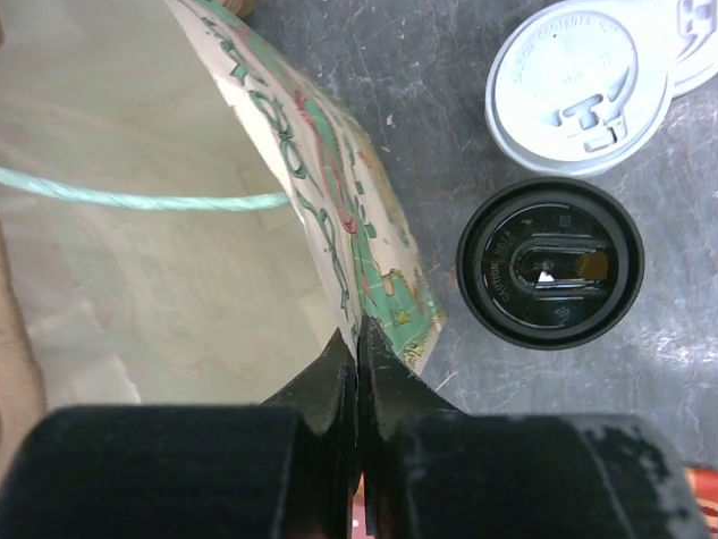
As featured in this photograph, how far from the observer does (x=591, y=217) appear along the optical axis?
208 mm

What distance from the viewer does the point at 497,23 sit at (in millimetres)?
323

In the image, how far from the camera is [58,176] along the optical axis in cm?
18.1

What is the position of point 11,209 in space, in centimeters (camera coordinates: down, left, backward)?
(-2.2, 12.8, -16.4)

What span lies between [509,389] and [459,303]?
78 mm

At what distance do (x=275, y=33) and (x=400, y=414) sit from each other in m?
0.40

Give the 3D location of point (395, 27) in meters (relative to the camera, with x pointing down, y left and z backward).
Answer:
(-0.192, -0.029, -0.351)

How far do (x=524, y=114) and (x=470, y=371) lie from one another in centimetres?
20.7

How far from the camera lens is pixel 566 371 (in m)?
0.33

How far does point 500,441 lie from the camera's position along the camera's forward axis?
0.03 meters

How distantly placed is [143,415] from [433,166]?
339 mm

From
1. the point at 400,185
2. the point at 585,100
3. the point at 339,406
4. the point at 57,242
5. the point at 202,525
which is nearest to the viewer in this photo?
the point at 202,525

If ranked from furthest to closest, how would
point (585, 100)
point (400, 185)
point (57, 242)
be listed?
point (400, 185)
point (585, 100)
point (57, 242)

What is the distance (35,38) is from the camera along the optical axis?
17.8 cm

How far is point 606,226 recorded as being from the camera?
20.5 cm

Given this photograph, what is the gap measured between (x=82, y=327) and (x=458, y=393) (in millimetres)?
280

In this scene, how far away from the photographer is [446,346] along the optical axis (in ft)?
1.19

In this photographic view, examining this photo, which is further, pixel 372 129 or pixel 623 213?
pixel 372 129

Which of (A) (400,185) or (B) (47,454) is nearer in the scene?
(B) (47,454)

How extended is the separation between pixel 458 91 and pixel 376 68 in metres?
0.07

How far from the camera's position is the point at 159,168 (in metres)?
0.22

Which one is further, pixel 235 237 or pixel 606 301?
pixel 235 237

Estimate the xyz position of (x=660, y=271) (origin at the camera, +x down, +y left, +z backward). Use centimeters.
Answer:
(0.2, -20.8, -30.2)
